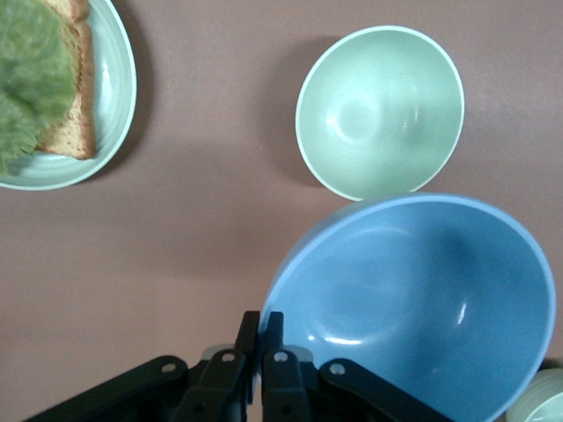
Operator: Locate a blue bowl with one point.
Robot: (413, 300)
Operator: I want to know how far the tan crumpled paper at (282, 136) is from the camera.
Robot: I can't spot any tan crumpled paper.
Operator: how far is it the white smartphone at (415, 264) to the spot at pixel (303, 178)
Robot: I can't find the white smartphone in this picture.
